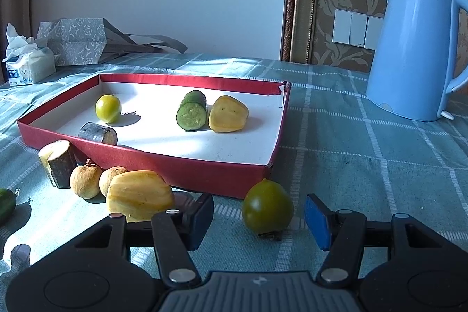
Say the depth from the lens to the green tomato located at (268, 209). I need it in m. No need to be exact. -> 0.16
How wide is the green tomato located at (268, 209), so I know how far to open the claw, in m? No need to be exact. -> 0.04
